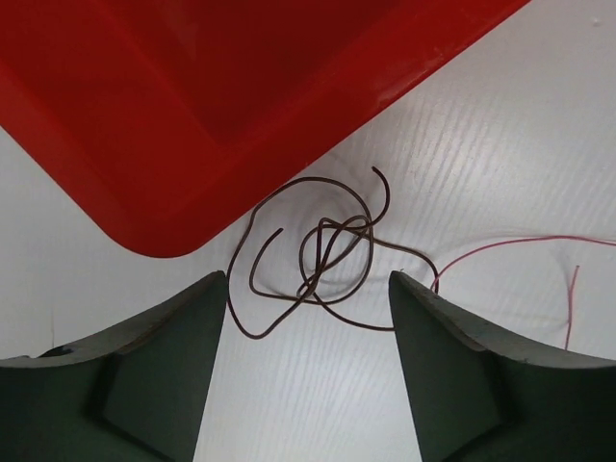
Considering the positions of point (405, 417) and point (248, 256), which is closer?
point (248, 256)

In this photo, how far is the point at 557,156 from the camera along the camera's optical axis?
0.168m

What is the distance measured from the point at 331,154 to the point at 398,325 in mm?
82

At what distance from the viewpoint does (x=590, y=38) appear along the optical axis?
15.1cm

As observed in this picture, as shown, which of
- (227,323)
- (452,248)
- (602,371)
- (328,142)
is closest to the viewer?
(602,371)

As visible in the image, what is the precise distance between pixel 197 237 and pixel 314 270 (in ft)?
0.310

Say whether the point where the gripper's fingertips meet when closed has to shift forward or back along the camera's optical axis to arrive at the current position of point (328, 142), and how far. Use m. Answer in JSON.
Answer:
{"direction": "back", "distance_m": 0.054}

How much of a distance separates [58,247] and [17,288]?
1.54 inches

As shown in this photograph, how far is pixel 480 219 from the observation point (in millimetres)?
180

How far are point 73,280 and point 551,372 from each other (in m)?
0.222

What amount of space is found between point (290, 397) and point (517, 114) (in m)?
0.191

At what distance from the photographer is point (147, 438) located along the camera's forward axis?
0.079m

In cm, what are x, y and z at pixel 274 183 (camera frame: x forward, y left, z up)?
(10.0, 1.0, 1.4)

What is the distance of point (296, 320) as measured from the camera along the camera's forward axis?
0.670 ft

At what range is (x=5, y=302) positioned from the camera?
211 millimetres

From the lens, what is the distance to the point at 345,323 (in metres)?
0.204

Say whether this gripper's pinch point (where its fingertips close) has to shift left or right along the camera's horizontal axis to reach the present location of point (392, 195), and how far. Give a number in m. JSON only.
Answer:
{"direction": "right", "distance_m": 0.040}

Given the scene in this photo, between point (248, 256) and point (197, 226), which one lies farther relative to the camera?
point (248, 256)

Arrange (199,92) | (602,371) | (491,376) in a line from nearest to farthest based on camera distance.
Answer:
(602,371) < (491,376) < (199,92)

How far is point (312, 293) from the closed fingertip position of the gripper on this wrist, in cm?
4.6

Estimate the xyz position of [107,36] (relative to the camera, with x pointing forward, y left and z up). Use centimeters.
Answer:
(15.6, 8.5, 8.4)

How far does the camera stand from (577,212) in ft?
0.578

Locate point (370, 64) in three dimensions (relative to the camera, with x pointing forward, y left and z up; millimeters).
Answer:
(89, -14, 41)

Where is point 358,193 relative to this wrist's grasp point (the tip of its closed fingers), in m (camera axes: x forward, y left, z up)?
(0.028, -0.024, 0.037)

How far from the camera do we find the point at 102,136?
11.3 centimetres

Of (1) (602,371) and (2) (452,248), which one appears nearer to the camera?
(1) (602,371)

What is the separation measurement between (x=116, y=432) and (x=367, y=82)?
0.295 ft
